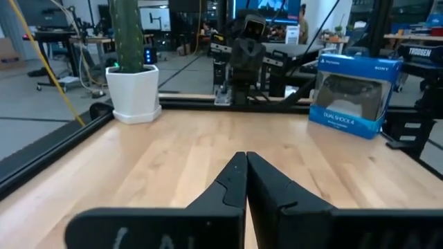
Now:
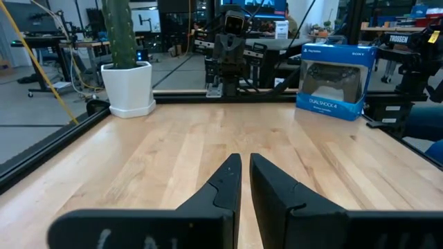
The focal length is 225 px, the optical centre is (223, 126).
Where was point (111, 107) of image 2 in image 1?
[114, 112]
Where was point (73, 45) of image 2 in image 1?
[83, 41]
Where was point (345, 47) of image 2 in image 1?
[367, 60]
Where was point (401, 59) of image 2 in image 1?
[424, 73]
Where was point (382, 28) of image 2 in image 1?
[395, 35]
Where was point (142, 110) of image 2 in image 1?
[147, 116]
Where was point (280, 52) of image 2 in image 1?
[293, 59]
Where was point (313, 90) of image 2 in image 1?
[328, 103]
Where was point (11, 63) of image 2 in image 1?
[22, 55]
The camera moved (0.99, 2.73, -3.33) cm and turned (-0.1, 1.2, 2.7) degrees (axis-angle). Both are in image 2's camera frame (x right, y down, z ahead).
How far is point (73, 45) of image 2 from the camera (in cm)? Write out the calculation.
Match in image 1: (83, 41)
Lens distortion: small
With the camera's turn undone = (83, 41) rotated by (0.1, -1.2, -2.7) degrees = (72, 46)
Shift in x = 72 − 73 = -1 px, too small to triangulate
Depth ≈ 380.4 cm
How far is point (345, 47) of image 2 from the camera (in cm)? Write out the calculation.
Match in image 1: (367, 60)
Lens distortion: small
With the camera's turn undone = (367, 60) rotated by (0.1, -1.2, -2.7) degrees = (357, 54)
Shift in x = 357 − 345 = 12 px
Pixels from centre = 357 − 223 = 134 px
Depth = (focal length × move right − pixels from centre × move ahead) ÷ shift = (225 × 0.99 − 134 × (-3.33)) ÷ 12 = (222.75 − (-446.22)) ÷ 12 = 668.97 ÷ 12 = 55.7 cm
